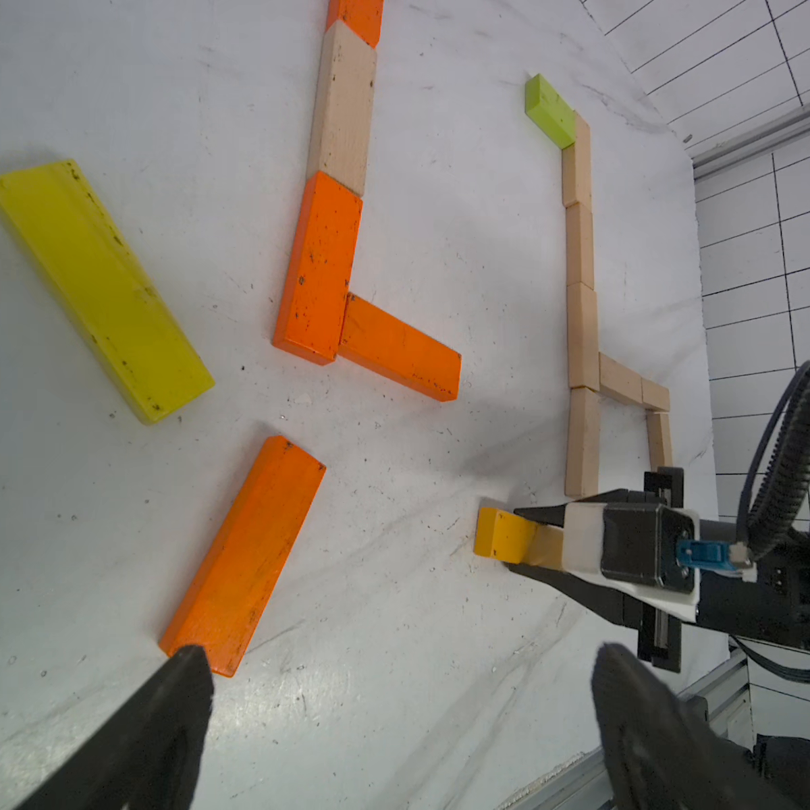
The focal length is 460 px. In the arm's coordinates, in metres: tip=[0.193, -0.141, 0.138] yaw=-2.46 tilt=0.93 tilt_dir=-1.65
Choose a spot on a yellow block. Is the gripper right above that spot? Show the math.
Yellow block: at (46, 200)
Going straight down, the gripper lands at: (195, 581)
Gap right in the image ≈ -0.058 m
Gap up in the image ≈ 0.123 m
Image right, in the arm's axes = (cos(yaw), sin(yaw)) = (cos(-2.46), sin(-2.46)) = (-0.777, -0.630)
Image up, in the arm's axes = (-sin(yaw), cos(yaw)) = (0.630, -0.777)
Move = gap right × image right + gap up × image up = -0.058 × (-0.777, -0.630) + 0.123 × (0.630, -0.777) = (0.123, -0.059) m
Target = tip + move = (0.193, -0.141) + (0.123, -0.059) = (0.316, -0.200) m
Length of the move = √(0.123² + (-0.059)²) = 0.136 m
Lined up (within 0.02 m)? 0.136 ≥ 0.02, so no
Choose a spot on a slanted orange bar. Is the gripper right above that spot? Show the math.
Slanted orange bar: at (217, 617)
Going straight down, the gripper lands at: (195, 581)
Gap right in the image ≈ 0.008 m
Gap up in the image ≈ -0.013 m
Image right, in the arm's axes = (cos(yaw), sin(yaw)) = (cos(-2.46), sin(-2.46)) = (-0.777, -0.630)
Image up, in the arm's axes = (-sin(yaw), cos(yaw)) = (0.630, -0.777)
Move = gap right × image right + gap up × image up = 0.008 × (-0.777, -0.630) + (-0.013) × (0.630, -0.777) = (-0.014, 0.005) m
Target = tip + move = (0.193, -0.141) + (-0.014, 0.005) = (0.179, -0.136) m
Length of the move = √((-0.014)² + 0.005²) = 0.015 m
Lined up (within 0.02 m)? 0.015 < 0.02, so yes
